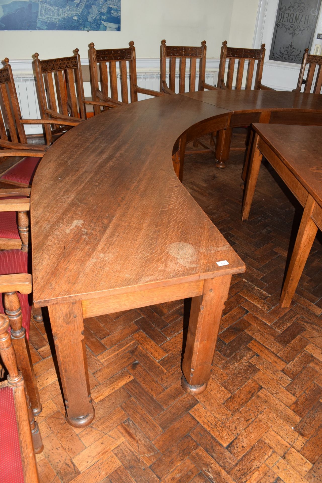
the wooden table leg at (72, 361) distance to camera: 233 cm.
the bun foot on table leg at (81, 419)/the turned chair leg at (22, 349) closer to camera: The turned chair leg.
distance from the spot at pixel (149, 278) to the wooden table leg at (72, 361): 53 cm.
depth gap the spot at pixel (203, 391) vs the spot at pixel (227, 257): 51 cm.
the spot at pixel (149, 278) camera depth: 217 cm.
